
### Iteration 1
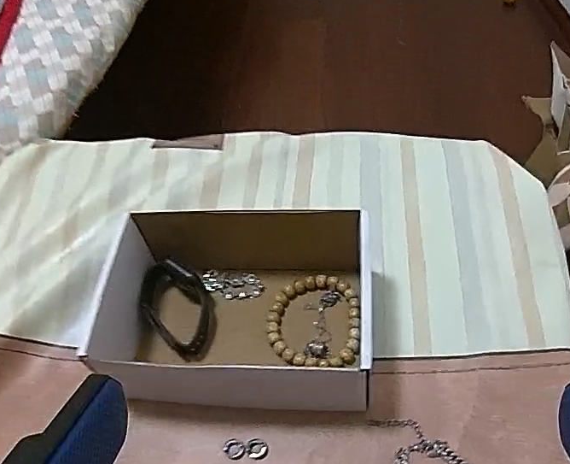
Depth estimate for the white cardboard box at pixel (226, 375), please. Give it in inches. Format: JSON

{"answer_in": 11.9}

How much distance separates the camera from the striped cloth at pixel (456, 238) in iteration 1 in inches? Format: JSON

{"answer_in": 16.3}


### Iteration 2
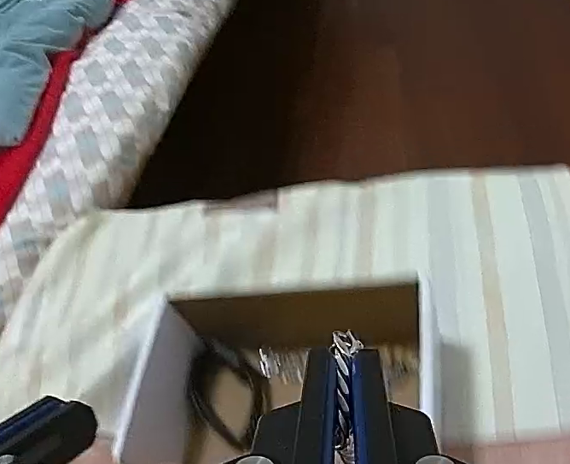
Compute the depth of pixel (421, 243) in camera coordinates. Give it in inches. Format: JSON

{"answer_in": 15.7}

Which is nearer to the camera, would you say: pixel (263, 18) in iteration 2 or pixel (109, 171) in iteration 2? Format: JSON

{"answer": "pixel (109, 171) in iteration 2"}

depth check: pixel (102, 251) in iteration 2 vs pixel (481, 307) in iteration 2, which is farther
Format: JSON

{"answer": "pixel (102, 251) in iteration 2"}

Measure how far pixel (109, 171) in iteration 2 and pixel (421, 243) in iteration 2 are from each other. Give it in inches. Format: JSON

{"answer_in": 17.6}

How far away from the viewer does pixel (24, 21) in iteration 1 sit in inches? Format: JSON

{"answer_in": 28.7}

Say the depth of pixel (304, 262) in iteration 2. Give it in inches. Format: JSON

{"answer_in": 16.7}

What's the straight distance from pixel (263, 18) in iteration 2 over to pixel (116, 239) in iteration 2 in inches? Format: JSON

{"answer_in": 64.9}

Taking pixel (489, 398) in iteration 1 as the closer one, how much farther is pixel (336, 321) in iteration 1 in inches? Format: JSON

{"answer_in": 2.1}

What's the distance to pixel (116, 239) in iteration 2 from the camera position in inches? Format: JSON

{"answer_in": 21.0}

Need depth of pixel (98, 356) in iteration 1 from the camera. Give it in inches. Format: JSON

{"answer_in": 12.8}

